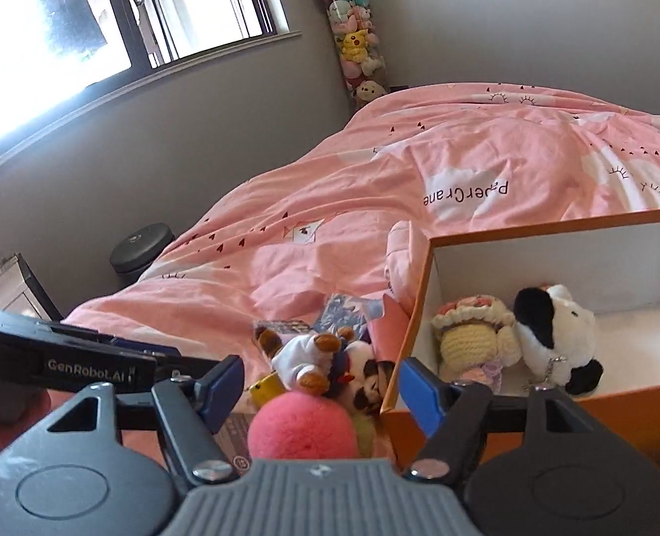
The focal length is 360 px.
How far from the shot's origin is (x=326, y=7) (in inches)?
72.65

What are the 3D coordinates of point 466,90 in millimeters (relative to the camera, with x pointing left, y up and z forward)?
(-454, 589, 1068)

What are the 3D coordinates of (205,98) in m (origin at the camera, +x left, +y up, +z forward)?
(0.549, 0.758, 1.460)

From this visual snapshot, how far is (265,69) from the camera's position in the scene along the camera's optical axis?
168.3 cm

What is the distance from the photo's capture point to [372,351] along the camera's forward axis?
326mm

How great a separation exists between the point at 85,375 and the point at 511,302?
1.260 feet

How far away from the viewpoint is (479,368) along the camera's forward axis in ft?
0.96

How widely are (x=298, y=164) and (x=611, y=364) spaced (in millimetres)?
722

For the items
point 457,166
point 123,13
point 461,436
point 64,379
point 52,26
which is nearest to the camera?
point 461,436

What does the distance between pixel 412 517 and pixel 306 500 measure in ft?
0.05

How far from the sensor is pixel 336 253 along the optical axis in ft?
1.72

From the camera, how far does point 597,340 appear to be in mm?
302

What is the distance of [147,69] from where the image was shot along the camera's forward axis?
1.27 meters

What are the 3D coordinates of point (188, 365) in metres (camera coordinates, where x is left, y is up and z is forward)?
(0.079, -0.054, 0.191)

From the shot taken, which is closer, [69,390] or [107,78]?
[69,390]

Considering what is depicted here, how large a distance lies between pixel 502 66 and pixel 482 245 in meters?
1.89

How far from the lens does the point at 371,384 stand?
0.31 m

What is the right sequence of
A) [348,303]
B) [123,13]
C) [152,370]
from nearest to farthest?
1. [152,370]
2. [348,303]
3. [123,13]

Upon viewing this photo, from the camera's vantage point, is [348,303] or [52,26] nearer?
[348,303]

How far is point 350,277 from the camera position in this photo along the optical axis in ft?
1.64

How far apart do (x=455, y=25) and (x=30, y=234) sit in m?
2.26

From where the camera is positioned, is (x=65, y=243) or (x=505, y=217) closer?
(x=505, y=217)

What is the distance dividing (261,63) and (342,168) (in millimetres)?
1263
